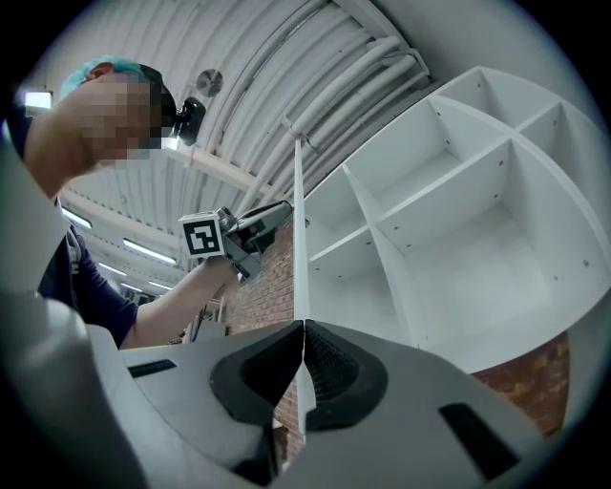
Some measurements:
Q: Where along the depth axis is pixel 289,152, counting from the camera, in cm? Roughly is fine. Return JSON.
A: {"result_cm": 100}
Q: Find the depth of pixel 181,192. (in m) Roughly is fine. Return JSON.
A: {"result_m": 1.53}
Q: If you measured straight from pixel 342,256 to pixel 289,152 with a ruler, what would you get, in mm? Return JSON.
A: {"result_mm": 984}
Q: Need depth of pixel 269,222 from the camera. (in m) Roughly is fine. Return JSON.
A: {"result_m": 0.25}
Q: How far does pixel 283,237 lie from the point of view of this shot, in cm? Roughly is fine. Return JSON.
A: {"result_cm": 139}
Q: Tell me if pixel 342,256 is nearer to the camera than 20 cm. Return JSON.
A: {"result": false}
